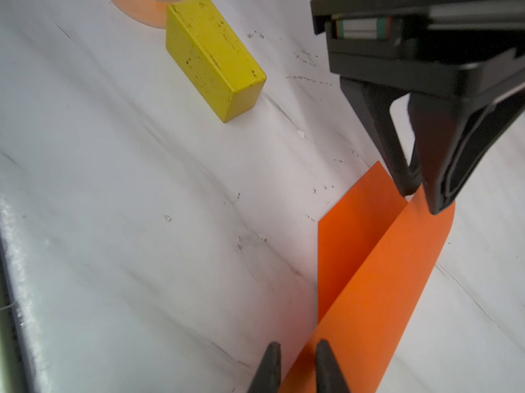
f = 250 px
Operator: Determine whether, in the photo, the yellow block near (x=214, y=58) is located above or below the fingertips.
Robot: Above
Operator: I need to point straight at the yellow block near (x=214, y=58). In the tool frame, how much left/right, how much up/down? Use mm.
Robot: Left by 45 mm; up by 97 mm
